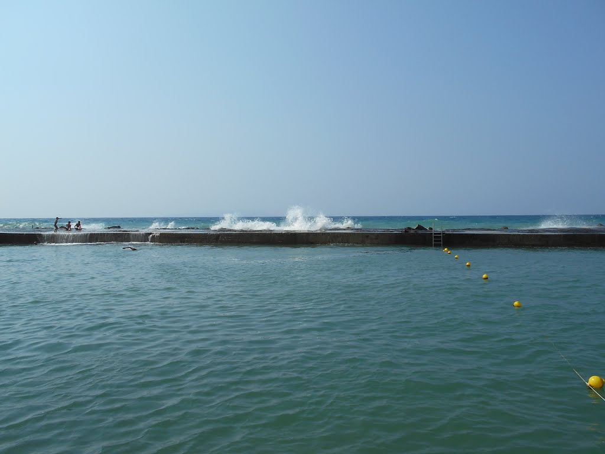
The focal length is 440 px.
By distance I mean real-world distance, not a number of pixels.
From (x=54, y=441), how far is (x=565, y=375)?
5.63 metres

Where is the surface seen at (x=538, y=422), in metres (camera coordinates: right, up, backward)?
(2.25, -1.86, -4.21)

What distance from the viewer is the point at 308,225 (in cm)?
4012

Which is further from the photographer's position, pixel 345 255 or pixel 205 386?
pixel 345 255

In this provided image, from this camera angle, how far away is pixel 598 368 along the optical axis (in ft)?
18.4

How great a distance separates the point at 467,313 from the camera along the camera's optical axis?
28.4ft

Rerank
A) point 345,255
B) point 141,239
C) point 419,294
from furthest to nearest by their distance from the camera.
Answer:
point 141,239
point 345,255
point 419,294

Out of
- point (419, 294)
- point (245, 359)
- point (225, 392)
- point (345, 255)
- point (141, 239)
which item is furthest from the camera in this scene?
point (141, 239)

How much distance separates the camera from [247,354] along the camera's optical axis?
6.17 meters

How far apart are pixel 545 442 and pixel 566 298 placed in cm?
729

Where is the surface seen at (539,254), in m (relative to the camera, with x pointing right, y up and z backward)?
(10.72, -1.25, -20.00)

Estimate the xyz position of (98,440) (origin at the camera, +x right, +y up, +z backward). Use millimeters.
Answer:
(-1817, -1907, -3939)

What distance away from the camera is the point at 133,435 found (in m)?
4.00

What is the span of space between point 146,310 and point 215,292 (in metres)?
2.29

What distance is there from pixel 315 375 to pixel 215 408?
1.37 meters

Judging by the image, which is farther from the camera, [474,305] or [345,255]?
[345,255]

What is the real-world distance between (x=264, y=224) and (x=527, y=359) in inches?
1454

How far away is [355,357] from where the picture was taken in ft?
19.8

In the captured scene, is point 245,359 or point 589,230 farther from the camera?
point 589,230

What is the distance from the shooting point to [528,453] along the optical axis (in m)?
3.70

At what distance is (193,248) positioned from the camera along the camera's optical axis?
25.3 m

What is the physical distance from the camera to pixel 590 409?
4520mm

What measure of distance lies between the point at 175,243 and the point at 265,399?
24.8 meters
